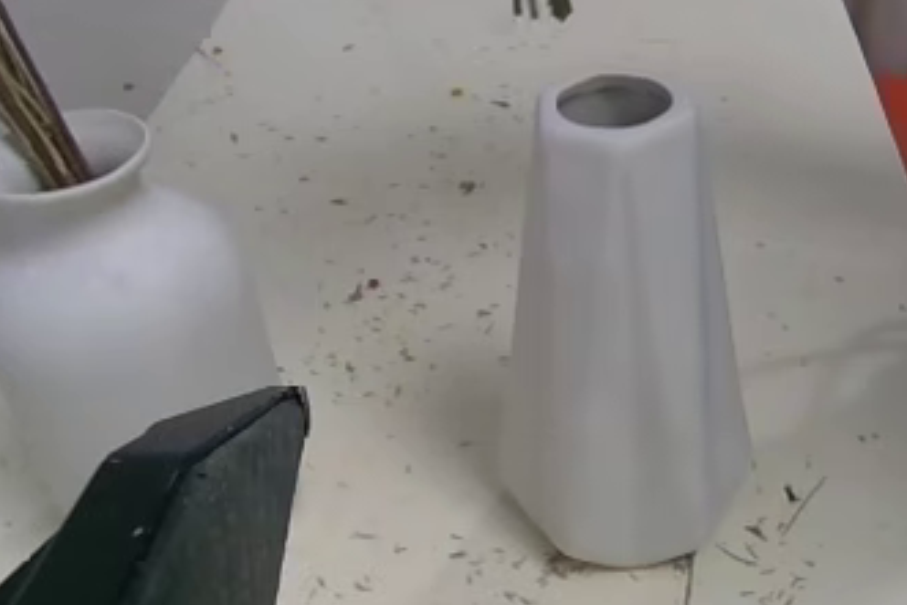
the vase at (626, 439) width	5.6 centimetres
the vase at (626, 439) max extent	13.8 centimetres
